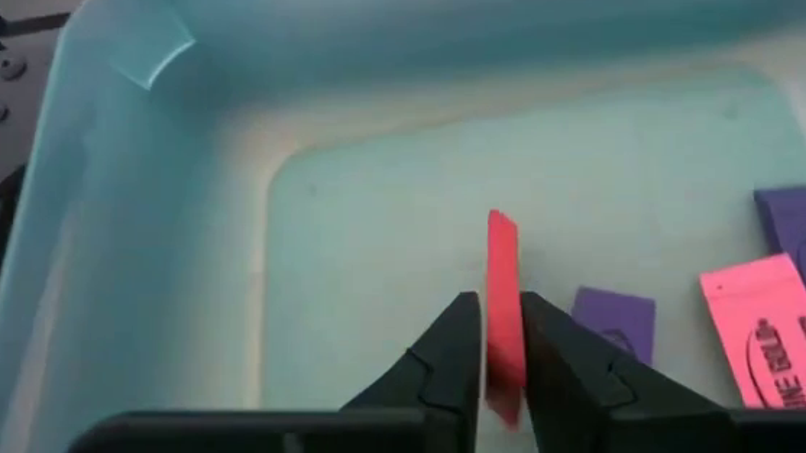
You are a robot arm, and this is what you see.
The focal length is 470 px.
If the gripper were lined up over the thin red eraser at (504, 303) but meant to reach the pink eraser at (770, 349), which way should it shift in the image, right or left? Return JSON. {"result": "right"}
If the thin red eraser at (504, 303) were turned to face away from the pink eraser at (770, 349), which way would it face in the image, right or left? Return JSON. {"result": "left"}
